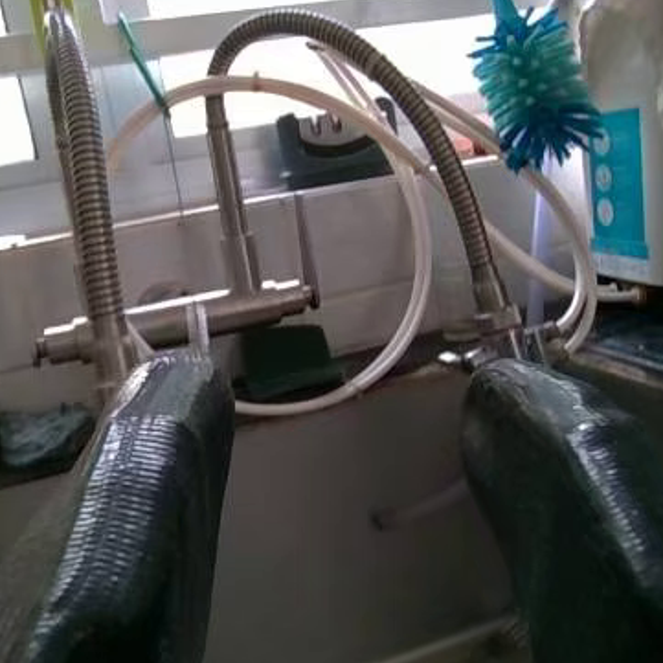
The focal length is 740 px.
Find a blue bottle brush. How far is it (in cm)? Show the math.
Location: (528, 76)
Edge pixels: (476, 47), (557, 17)
Size in pixels = sqrt((557 - 476)**2 + (47 - 17)**2) = 86 px
True size ~ 4.7 cm
Distance from the camera = focal length * true size / size in pixels = 740 * 4.7 / 86 = 40.4 cm
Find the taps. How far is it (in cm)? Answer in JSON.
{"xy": [173, 313], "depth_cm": 47.1}
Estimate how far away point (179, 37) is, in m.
0.50
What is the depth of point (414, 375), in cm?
52.3
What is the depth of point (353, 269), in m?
0.56
